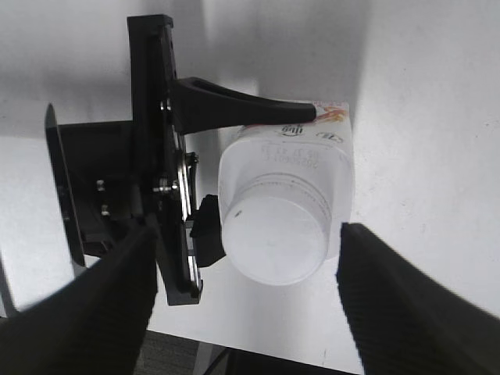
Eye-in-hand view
The horizontal offset in the image from the tool tip to the bottle at 285,175 is 0.6 inches to the right.
